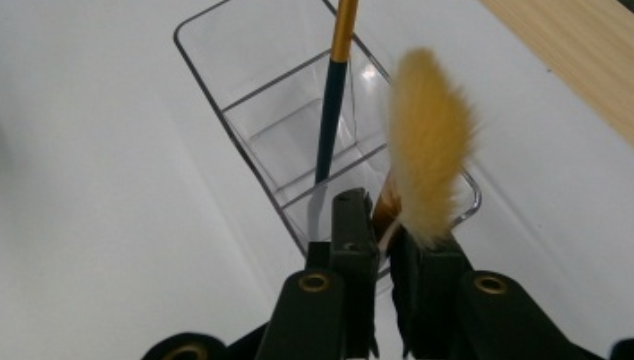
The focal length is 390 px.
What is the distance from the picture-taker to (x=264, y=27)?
0.181m

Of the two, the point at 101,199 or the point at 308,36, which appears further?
the point at 101,199

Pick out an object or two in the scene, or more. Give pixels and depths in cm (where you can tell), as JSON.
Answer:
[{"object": "yellow bristle tuft", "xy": [427, 169]}, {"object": "holder", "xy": [230, 52], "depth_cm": 18.2}]

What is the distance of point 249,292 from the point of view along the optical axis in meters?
0.223

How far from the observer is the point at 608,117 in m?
0.257

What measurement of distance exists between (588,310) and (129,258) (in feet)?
0.863

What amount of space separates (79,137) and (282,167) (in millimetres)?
148

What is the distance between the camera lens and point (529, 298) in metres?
0.065

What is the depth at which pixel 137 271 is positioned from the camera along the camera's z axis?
9.38 inches

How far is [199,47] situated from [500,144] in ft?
0.590

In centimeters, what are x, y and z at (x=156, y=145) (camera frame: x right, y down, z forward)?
(-10.7, -2.3, 26.8)

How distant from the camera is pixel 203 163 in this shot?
0.845ft

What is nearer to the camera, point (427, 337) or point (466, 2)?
point (427, 337)

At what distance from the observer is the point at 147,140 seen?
0.886 ft

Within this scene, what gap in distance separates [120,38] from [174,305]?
207mm

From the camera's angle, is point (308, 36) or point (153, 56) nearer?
point (308, 36)

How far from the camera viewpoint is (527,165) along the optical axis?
9.01 inches

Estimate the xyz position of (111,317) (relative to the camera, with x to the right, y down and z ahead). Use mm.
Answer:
(-119, 81, 230)
